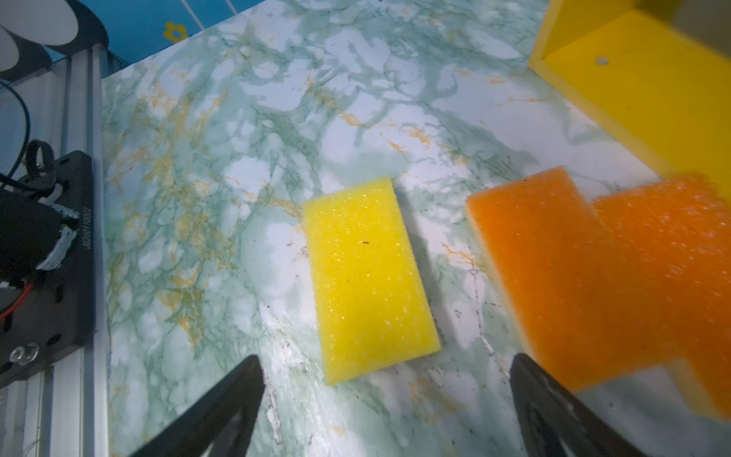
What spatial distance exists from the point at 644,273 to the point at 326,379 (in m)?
0.196

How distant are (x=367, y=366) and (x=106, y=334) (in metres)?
0.210

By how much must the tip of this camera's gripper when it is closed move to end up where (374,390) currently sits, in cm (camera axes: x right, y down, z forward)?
(-0.2, 4.7, 6.6)

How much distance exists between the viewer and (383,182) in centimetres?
19.5

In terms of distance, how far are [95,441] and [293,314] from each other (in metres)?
0.153

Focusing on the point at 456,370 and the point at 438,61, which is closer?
the point at 456,370

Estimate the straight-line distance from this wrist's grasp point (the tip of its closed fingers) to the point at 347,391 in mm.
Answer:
85

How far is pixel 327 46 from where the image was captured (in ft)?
1.005

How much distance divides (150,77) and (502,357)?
1.571 feet

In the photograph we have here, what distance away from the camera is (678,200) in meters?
0.164

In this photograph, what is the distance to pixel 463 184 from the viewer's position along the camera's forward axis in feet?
0.685

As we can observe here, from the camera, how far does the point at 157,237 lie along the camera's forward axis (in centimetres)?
22.7

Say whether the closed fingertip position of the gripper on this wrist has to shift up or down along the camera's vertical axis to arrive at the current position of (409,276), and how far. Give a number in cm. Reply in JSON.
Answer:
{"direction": "up", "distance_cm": 1.9}

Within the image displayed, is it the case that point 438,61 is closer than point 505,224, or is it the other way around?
point 505,224

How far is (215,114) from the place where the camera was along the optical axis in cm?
28.3

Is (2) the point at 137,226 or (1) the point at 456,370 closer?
(1) the point at 456,370

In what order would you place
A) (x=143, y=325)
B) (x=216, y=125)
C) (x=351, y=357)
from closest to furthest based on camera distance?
(x=351, y=357)
(x=143, y=325)
(x=216, y=125)

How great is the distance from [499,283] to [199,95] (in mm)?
365

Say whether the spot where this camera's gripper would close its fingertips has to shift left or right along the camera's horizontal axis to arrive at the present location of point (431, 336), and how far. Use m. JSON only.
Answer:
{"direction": "right", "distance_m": 0.032}

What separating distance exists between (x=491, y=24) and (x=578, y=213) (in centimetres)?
23.0

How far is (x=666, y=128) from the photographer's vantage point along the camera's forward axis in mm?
194

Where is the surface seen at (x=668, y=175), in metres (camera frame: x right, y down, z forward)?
(0.211, -0.033, 0.185)

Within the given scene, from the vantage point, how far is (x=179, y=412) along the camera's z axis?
16.9 centimetres

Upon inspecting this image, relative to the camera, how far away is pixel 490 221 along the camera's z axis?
0.575ft

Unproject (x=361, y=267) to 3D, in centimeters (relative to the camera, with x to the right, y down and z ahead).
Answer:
(-1.0, 2.7, 17.3)

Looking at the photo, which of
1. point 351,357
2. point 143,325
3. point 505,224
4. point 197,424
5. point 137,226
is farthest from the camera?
point 137,226

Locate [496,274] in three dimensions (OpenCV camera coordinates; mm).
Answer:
(77, 30, 165)
